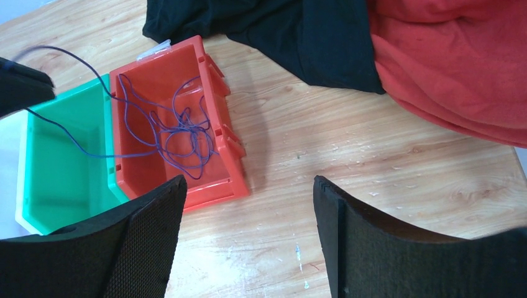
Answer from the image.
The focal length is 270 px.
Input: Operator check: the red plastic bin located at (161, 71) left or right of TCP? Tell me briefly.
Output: Left.
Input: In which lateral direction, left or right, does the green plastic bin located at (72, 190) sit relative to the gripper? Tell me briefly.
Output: Easy: left.
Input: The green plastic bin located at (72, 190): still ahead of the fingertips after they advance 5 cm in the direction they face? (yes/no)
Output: Yes
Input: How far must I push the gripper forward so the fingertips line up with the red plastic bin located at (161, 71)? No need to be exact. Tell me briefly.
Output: 20 cm or so.
